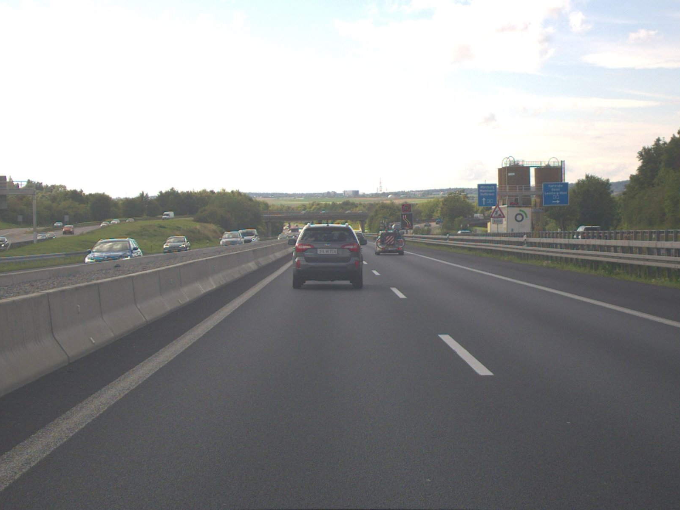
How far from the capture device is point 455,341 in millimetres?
20032

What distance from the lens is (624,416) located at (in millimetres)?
11967

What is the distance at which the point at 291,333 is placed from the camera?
21.6 m

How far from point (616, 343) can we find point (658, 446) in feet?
30.3

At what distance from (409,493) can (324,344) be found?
11.0m

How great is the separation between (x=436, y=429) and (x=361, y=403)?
1.82 metres

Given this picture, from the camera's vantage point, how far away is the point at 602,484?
349 inches

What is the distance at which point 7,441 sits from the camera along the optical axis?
417 inches

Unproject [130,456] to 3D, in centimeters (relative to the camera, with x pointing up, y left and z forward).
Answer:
(-136, 142, 990)

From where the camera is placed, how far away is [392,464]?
9562mm

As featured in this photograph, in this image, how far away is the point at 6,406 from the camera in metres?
12.5

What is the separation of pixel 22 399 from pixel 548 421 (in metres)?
4.80

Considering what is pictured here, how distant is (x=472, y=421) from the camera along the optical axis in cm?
1179

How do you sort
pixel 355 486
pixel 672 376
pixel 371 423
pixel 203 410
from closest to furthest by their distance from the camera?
1. pixel 355 486
2. pixel 371 423
3. pixel 203 410
4. pixel 672 376

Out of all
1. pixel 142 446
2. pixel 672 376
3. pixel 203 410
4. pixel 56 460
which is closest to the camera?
pixel 56 460

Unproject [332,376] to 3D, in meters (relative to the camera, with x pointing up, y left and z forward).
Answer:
(-1.28, 0.08, 15.36)

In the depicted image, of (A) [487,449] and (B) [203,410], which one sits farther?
(B) [203,410]

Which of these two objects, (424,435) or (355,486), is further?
(424,435)

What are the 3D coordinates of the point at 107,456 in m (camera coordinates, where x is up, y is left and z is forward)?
(-1.37, 1.58, 9.94)

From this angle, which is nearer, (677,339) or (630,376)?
(630,376)

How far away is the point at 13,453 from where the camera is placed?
392 inches

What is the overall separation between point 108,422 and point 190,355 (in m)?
6.36

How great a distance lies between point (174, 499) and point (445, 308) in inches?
793
